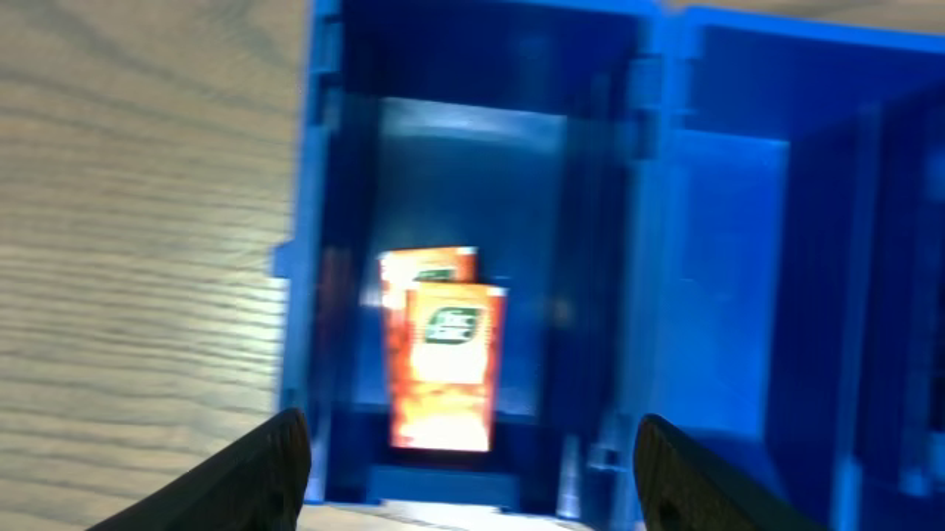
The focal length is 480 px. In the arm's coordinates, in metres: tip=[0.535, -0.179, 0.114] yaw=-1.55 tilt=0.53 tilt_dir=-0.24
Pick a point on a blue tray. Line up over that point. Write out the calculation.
Blue tray: pixel (681, 316)
Going straight down, the gripper lands at: (445, 379)
Offset right in the picture ≈ 0.107 m
Offset up in the picture ≈ 0.021 m
Picture right, in the arm's axes = (cos(yaw), sin(yaw)) = (cos(-1.55), sin(-1.55)) = (0.021, -1.000)
Picture up, in the arm's axes = (-sin(yaw), cos(yaw)) = (1.000, 0.021)
Move = offset right × picture right + offset up × picture up = 0.107 × (0.021, -1.000) + 0.021 × (1.000, 0.021) = (0.023, -0.107) m
Target = tip + move = (0.535, -0.179) + (0.023, -0.107) = (0.558, -0.286) m
Distance to move = √(0.023² + (-0.107)²) = 0.109 m
Lined up before the move (within 0.02 m)? 0.109 ≥ 0.02, so no
